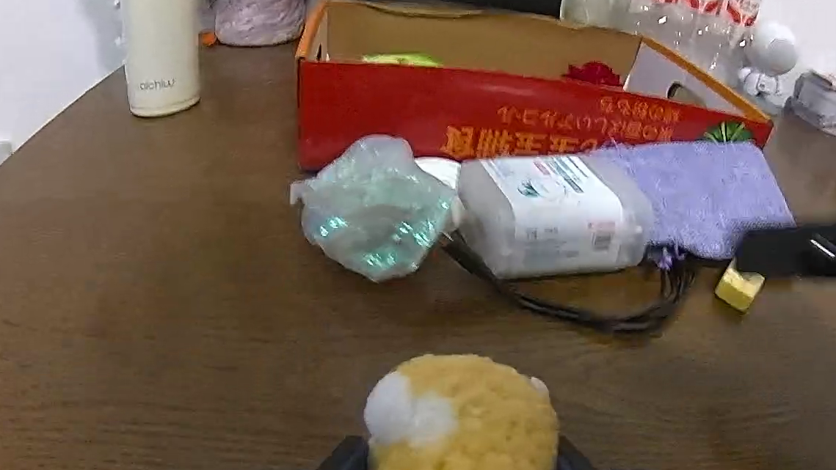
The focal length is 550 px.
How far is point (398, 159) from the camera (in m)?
0.23
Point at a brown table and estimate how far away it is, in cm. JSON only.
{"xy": [95, 336], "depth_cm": 20.2}
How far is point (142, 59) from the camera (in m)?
0.34
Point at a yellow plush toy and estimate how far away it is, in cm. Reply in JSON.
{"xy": [462, 410], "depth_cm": 12.9}
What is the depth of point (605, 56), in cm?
50.6
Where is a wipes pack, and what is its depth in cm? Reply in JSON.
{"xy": [552, 215], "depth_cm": 24.0}
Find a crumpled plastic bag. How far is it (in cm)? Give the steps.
Location: (373, 212)
Endpoints: (326, 256), (417, 163)
Size in pixels = √((417 - 326)² + (256 - 163)²) = 130 px
Actual size ≈ 5.6 cm
Distance = focal length · actual size / size in pixels = 550 · 5.6 / 130 = 23.7 cm
